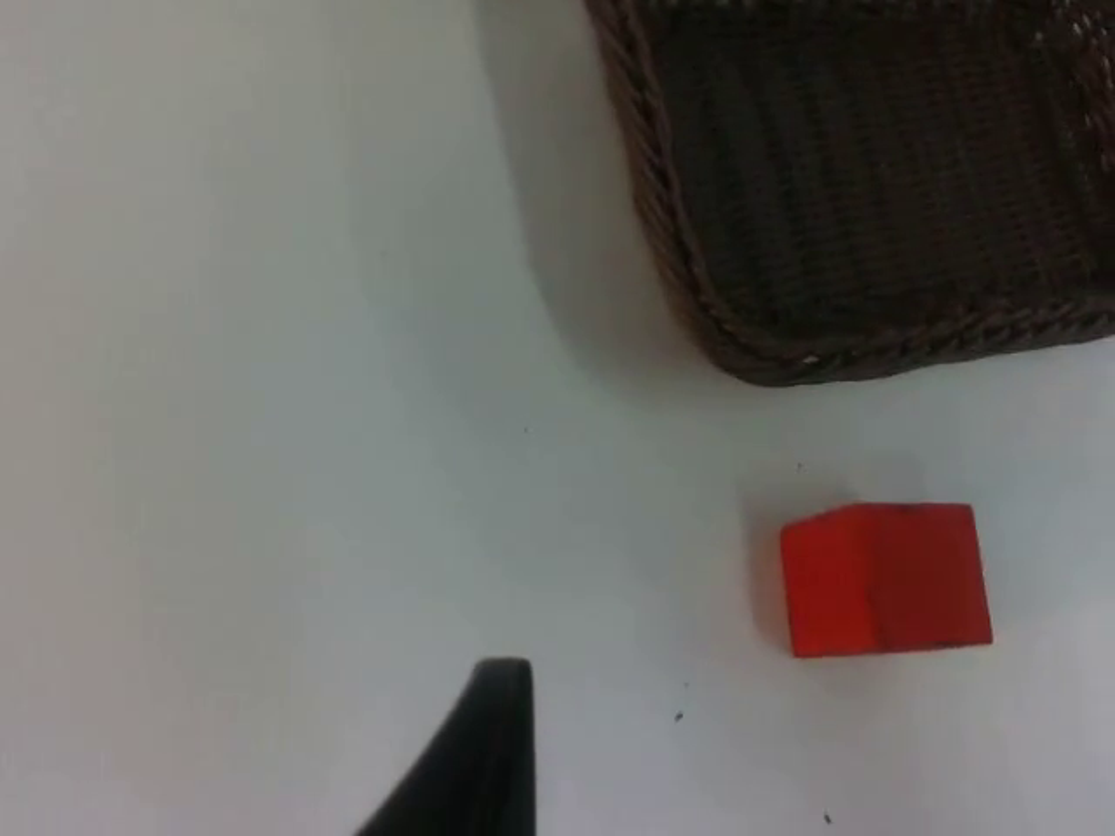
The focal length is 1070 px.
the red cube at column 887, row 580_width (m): 0.067
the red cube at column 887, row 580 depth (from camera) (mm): 351
